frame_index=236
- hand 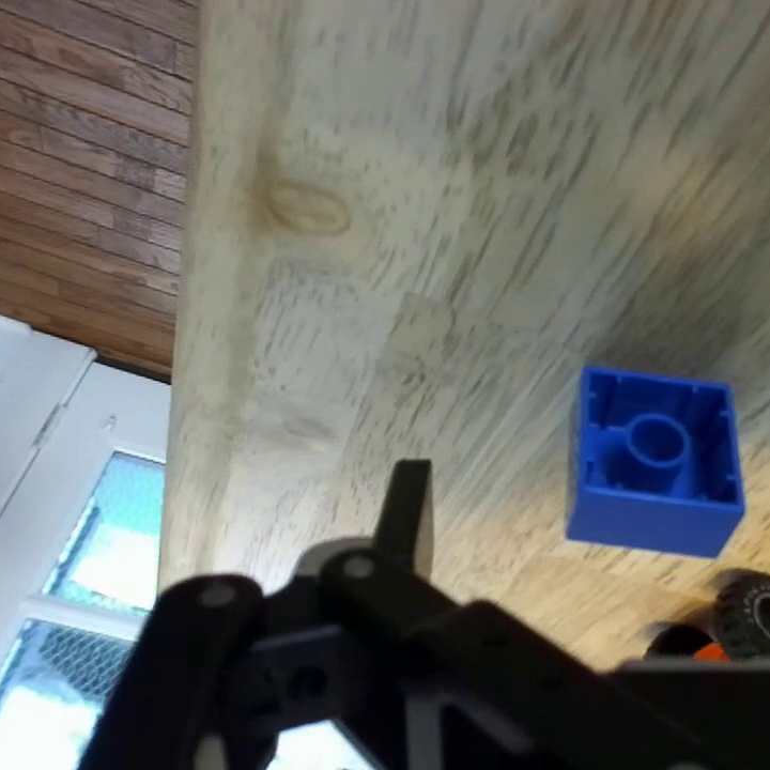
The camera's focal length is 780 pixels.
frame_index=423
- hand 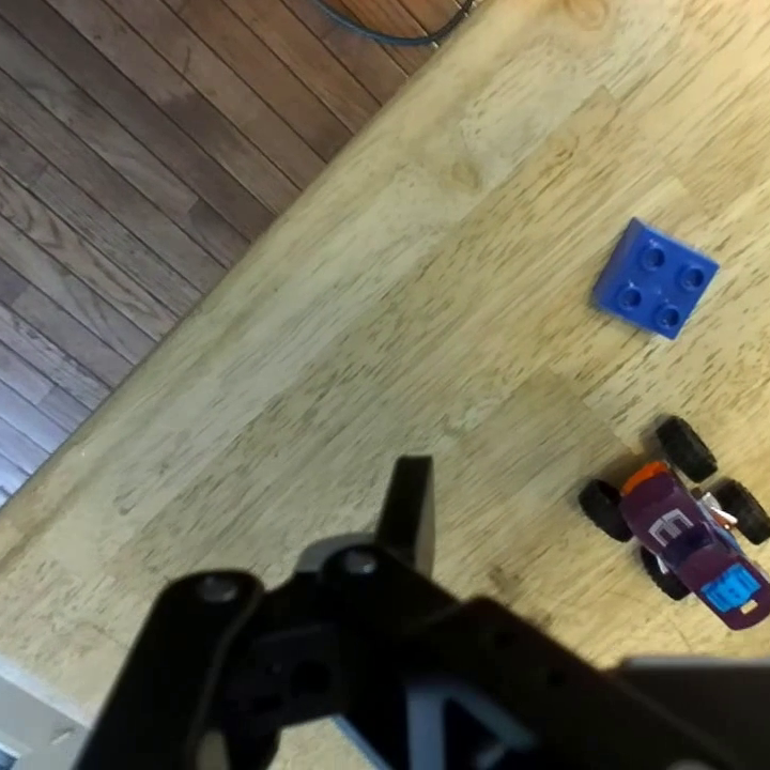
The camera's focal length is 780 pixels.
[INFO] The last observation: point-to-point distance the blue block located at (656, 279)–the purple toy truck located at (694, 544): 4 inches
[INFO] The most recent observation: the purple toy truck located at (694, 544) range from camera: 12 inches
